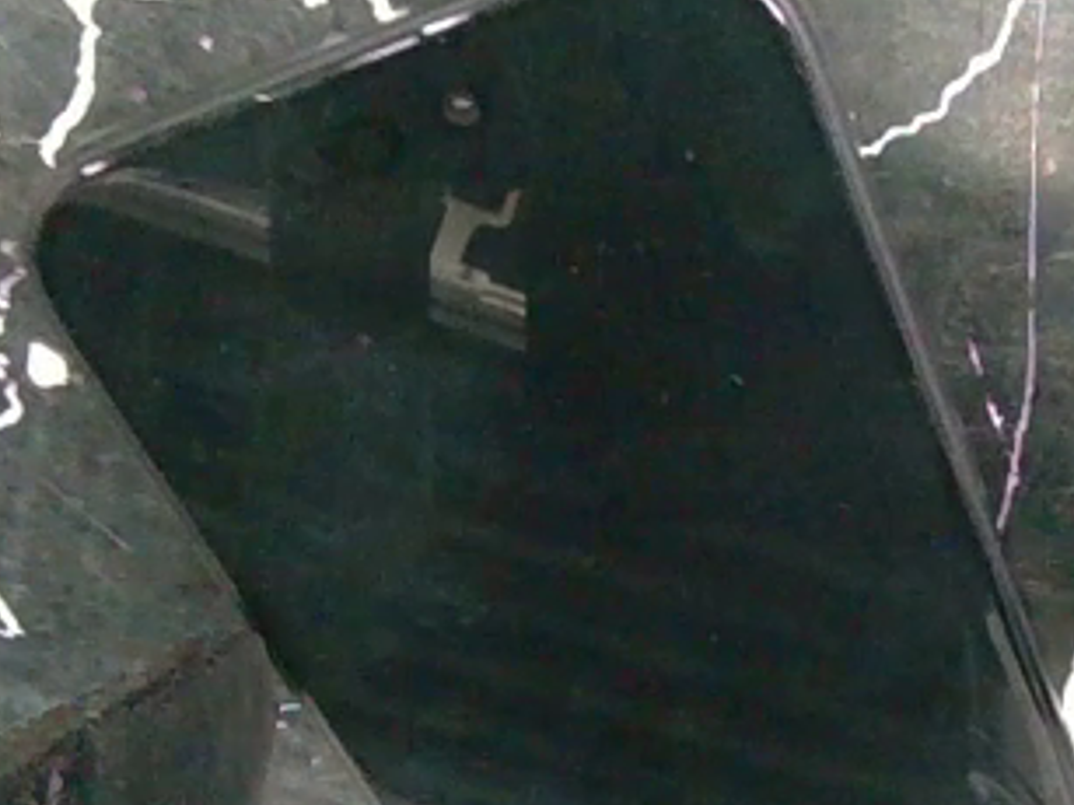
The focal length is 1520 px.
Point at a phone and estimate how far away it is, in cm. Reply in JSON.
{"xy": [613, 579], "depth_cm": 15.1}
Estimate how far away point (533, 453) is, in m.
0.144
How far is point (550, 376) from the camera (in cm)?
14.0
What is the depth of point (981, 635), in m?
0.155
